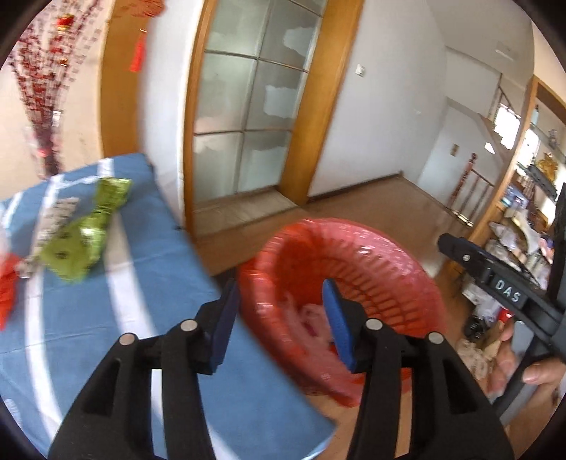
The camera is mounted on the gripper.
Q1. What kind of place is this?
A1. A room inside a home

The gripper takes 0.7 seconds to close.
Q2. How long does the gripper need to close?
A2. The gripper needs 0.7 seconds to close.

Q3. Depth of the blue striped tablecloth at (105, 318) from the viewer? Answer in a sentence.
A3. Its depth is about 13.8 centimeters.

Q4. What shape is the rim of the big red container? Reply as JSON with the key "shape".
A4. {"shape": "round"}

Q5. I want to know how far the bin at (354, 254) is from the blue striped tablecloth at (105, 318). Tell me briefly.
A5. About 38.2 centimeters.

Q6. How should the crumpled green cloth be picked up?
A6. Pinch a raised fold and lift

